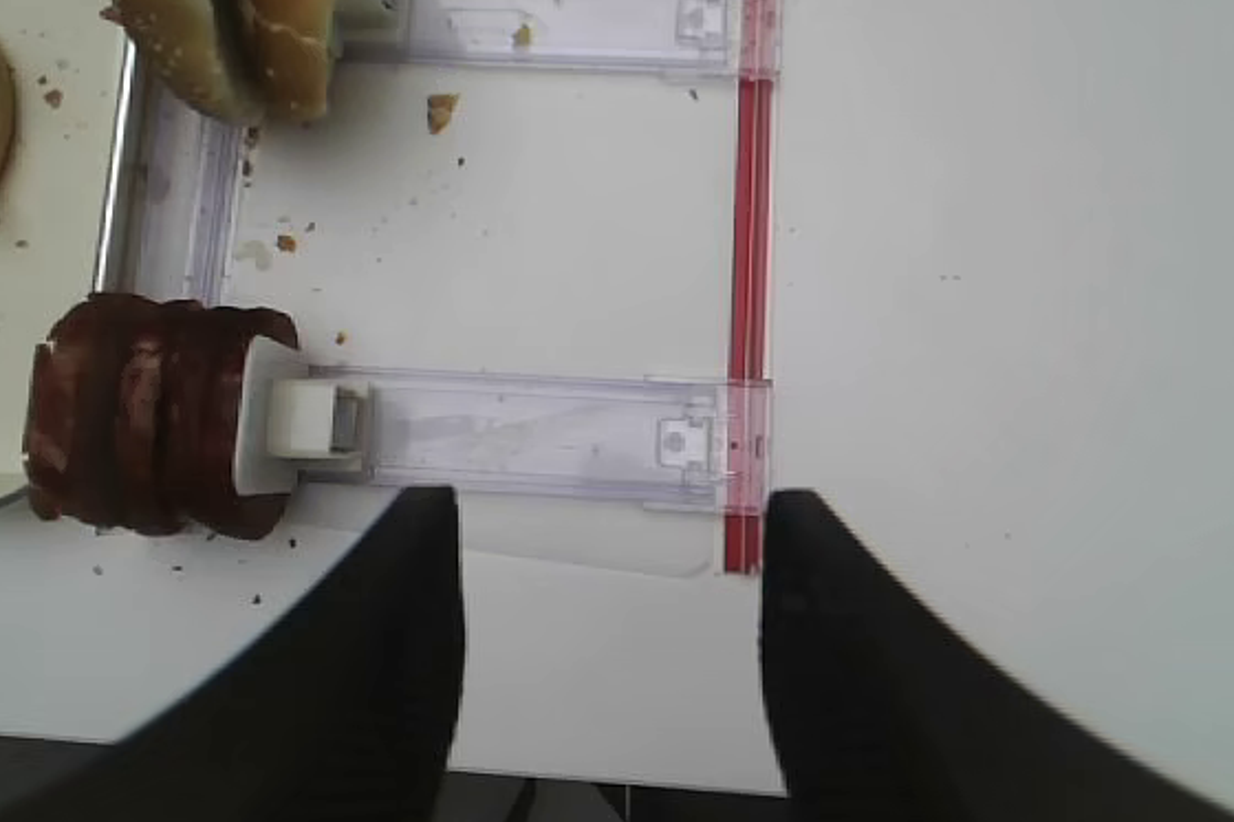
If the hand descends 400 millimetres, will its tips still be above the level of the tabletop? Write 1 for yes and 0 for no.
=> 0
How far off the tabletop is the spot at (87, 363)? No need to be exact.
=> 66 millimetres
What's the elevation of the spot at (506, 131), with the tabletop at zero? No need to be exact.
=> 0 millimetres
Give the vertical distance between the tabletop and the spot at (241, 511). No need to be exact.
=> 44 millimetres
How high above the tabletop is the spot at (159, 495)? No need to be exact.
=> 48 millimetres
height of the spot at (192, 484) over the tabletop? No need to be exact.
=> 51 millimetres
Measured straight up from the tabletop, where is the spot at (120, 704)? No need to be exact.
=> 0 millimetres
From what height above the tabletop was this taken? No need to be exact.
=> 315 millimetres
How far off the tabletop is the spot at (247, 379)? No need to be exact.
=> 55 millimetres
